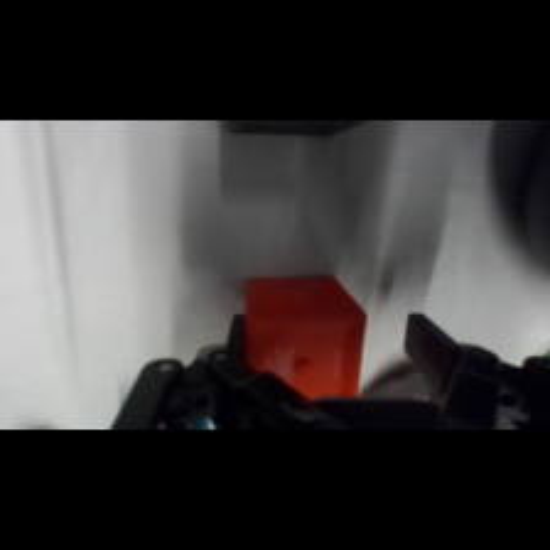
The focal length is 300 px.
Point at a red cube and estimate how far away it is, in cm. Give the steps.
Location: (308, 332)
Opposite edges: (246, 338), (362, 338)
Span in pixels = 362 - 246 = 116 px
True span ≈ 4.9 cm
Distance = focal length * true span / span in pixels = 300 * 4.9 / 116 = 12.7 cm
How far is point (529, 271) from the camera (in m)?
0.185
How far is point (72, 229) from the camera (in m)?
0.160
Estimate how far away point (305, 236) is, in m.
0.169
